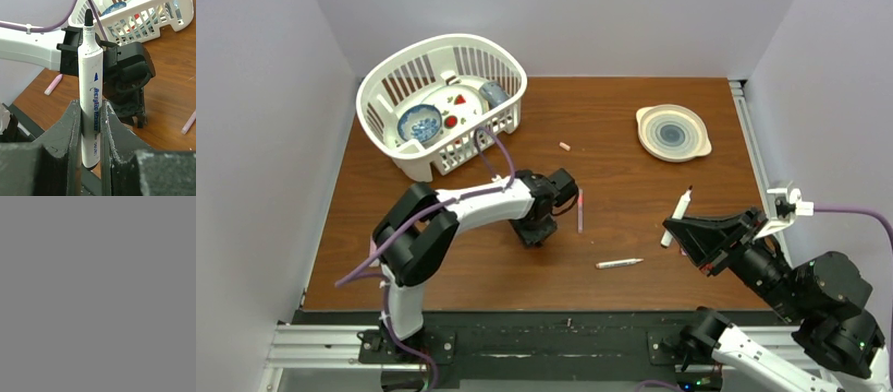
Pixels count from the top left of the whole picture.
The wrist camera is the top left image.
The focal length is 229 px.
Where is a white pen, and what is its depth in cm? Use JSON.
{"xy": [90, 75], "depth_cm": 11.8}
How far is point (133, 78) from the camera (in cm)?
40.0
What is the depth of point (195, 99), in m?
0.537
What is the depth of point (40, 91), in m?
0.861
